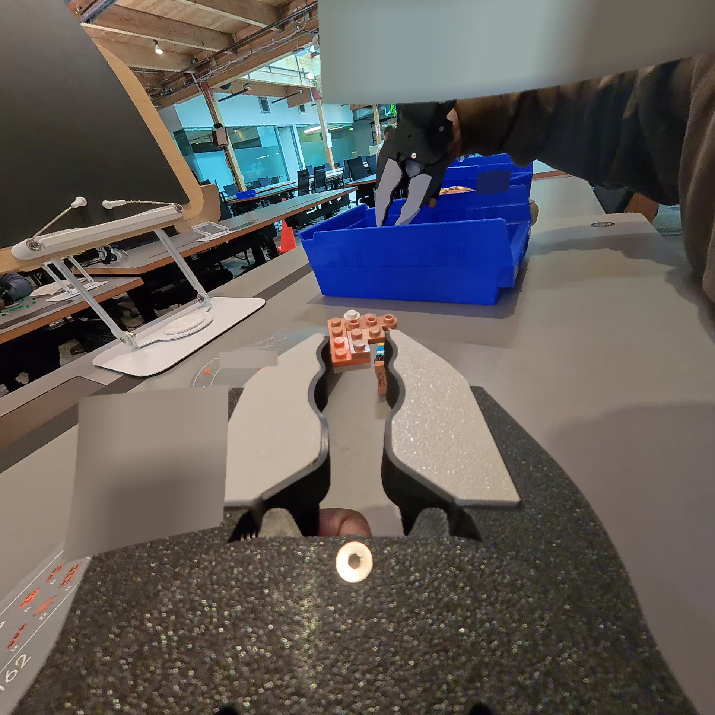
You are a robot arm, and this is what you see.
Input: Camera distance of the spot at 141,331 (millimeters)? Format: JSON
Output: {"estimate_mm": 505}
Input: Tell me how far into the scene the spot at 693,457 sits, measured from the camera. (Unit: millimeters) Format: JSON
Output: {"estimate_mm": 177}
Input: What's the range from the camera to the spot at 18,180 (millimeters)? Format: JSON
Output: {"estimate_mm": 340}
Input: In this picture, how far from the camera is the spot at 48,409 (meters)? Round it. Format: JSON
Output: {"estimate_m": 0.35}
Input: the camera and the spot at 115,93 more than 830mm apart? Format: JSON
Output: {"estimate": false}
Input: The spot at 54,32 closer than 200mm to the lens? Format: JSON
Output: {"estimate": false}
